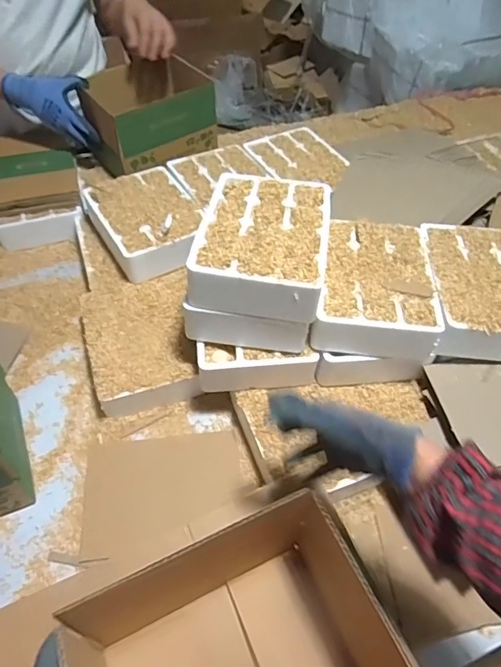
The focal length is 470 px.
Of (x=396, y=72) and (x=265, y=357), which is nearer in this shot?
(x=265, y=357)

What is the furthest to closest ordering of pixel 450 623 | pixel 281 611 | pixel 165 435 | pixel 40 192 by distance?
pixel 40 192
pixel 165 435
pixel 450 623
pixel 281 611

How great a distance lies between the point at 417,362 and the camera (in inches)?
29.49

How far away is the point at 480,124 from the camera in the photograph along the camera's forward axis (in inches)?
53.56

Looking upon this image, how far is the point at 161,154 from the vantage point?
1.060 m

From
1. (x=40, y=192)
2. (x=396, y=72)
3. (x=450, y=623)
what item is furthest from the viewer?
(x=396, y=72)

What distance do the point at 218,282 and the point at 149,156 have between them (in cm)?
56.3

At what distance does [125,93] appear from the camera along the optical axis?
1.089 meters

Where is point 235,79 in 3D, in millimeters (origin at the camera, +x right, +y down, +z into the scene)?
(-65, -1122, 2084)

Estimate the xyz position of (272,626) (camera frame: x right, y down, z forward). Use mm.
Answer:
(24, 328, 527)

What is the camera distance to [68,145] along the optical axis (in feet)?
3.868

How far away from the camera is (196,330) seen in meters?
0.716

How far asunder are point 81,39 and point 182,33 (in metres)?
0.901

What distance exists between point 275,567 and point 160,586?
0.445ft

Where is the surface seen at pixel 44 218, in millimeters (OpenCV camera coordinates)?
(-441, -247, 1011)

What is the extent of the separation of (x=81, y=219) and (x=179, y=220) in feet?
0.839

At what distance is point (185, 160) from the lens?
40.26 inches

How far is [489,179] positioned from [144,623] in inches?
39.42

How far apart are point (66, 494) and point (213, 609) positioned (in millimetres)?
305

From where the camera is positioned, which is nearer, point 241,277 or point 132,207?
point 241,277

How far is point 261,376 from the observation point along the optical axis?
79.3 centimetres

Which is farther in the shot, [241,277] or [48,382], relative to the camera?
[48,382]

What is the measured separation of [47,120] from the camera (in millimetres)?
1019
